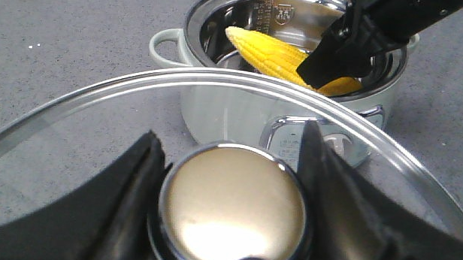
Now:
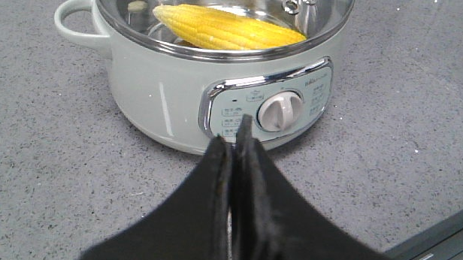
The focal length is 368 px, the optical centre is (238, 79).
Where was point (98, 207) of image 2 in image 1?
hidden
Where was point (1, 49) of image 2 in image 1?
[89, 63]
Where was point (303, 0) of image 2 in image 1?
hidden
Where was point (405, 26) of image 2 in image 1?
[456, 81]
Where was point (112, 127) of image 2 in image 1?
[177, 143]
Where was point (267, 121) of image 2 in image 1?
hidden
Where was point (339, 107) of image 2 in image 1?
hidden
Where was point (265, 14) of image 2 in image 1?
hidden
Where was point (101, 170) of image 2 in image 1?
hidden
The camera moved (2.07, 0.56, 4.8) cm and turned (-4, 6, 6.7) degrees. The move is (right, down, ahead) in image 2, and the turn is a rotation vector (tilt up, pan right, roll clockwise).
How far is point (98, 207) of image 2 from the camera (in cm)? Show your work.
Same point in image 1: hidden, so can't triangulate
Depth by eye ≈ 31.8 cm
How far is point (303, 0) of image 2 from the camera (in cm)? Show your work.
Same point in image 1: hidden, so can't triangulate
Depth by eye ≈ 39.9 cm
